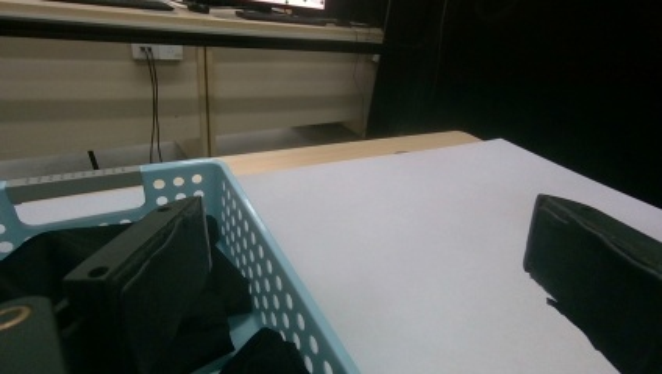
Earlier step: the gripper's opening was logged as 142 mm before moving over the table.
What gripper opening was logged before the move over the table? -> 142 mm
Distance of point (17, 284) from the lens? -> 19.9cm
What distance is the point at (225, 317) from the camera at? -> 22.3cm
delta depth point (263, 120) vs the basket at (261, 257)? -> 142.4cm
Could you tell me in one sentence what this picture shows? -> A light blue plastic basket with dark fabric-like items in it sits on a white surface, with dark gripper fingers in the foreground and a desk in the background.
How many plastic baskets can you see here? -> Just one
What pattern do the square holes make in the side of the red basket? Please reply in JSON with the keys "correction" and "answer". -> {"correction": "The basket is light blue, not red, and its holes are round, not square.", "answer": "The round holes are arranged in regular rows."}
